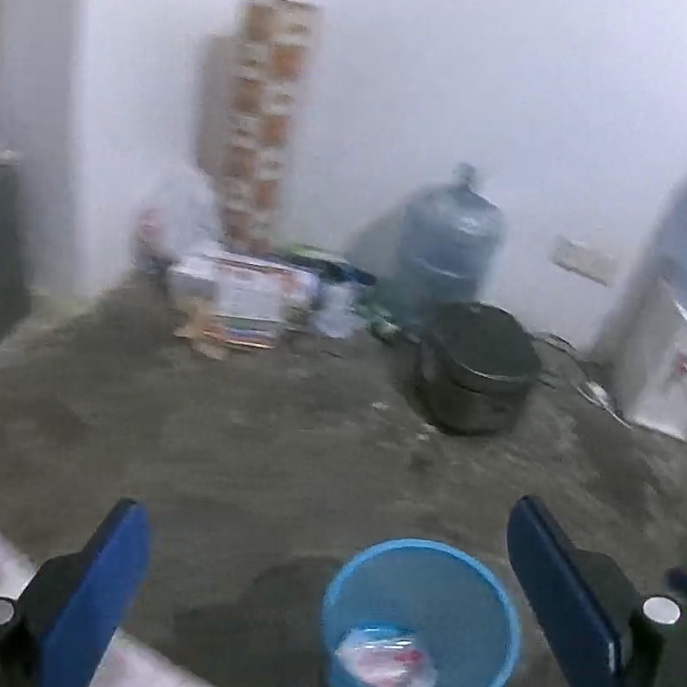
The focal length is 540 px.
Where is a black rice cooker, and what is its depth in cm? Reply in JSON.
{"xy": [479, 365], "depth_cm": 106.6}
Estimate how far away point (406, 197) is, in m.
1.437
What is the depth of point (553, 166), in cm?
126.5
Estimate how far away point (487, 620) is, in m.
0.637
